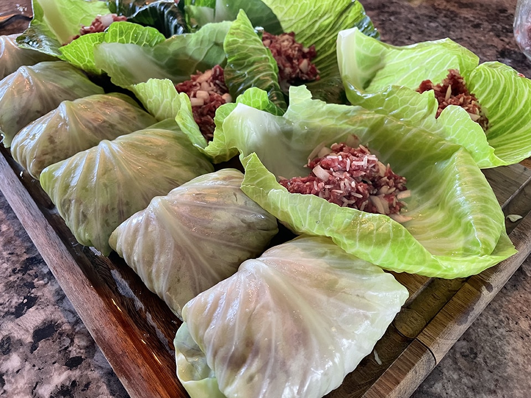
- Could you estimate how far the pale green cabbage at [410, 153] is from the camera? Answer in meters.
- about 0.451 m
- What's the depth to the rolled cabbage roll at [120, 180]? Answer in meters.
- about 0.440 m
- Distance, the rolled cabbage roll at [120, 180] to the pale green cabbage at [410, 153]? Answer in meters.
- about 0.216 m
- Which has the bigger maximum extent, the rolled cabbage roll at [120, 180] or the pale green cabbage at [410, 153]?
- the pale green cabbage
